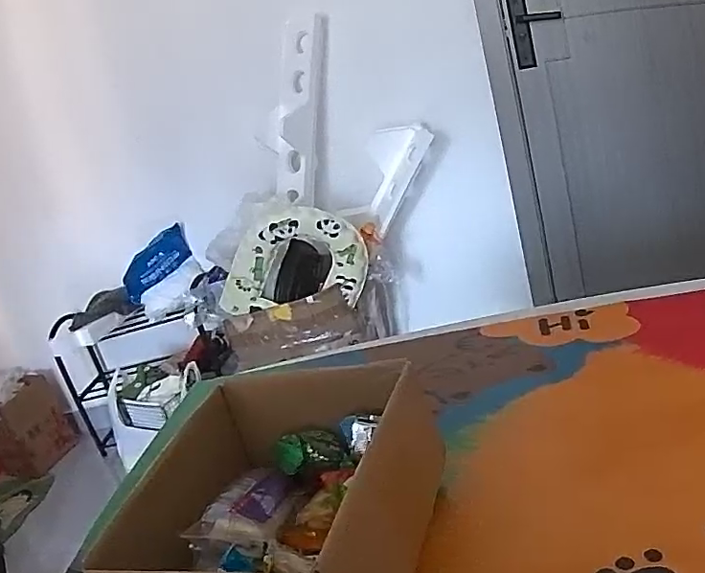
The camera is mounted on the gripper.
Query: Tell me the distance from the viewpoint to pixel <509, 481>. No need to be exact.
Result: 0.5 m
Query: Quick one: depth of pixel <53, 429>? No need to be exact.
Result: 2.6 m
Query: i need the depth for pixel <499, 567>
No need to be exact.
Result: 0.4 m
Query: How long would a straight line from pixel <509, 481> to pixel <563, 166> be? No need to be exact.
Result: 1.7 m
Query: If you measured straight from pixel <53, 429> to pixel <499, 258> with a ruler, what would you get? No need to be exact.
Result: 1.8 m
